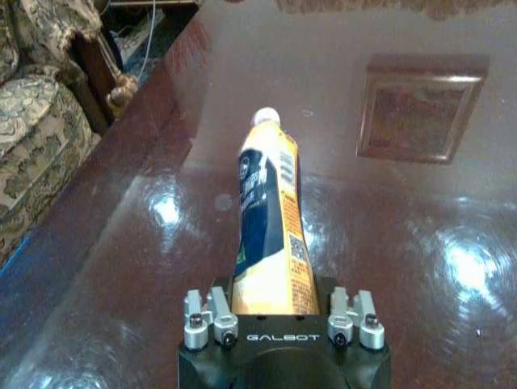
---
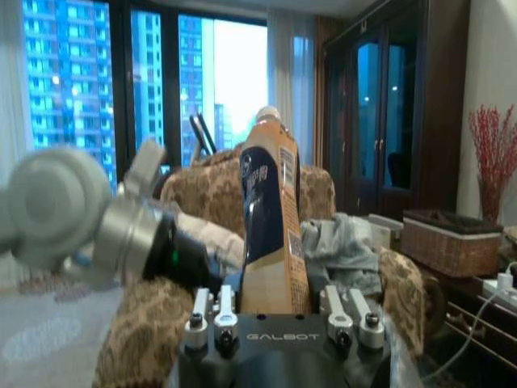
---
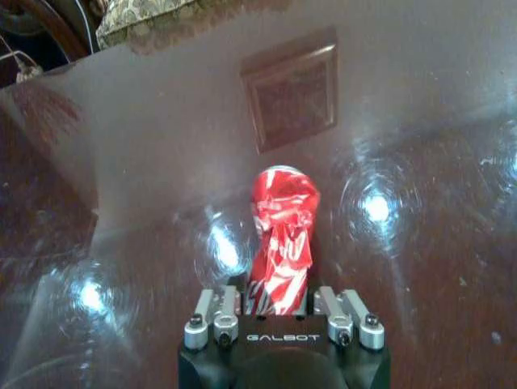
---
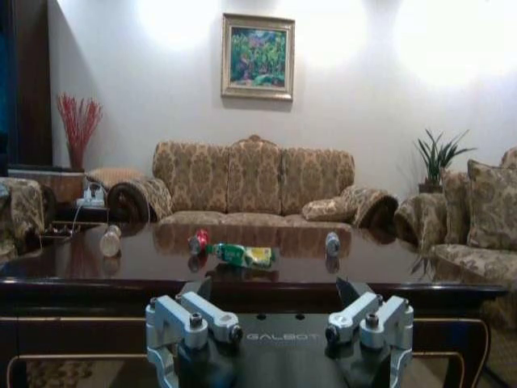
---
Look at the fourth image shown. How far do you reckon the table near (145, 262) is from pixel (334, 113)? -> ~2.509 metres
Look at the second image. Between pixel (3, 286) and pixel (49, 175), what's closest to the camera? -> Pixel (49, 175) is closest.
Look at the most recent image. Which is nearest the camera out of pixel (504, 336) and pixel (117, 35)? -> pixel (504, 336)
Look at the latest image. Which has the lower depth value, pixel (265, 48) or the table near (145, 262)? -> The table near (145, 262) is closest.
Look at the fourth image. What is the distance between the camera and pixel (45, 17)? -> That's 2.610 metres.
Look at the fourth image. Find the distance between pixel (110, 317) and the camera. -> Roughly 0.820 metres.
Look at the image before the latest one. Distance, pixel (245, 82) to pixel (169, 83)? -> Roughly 0.155 metres.
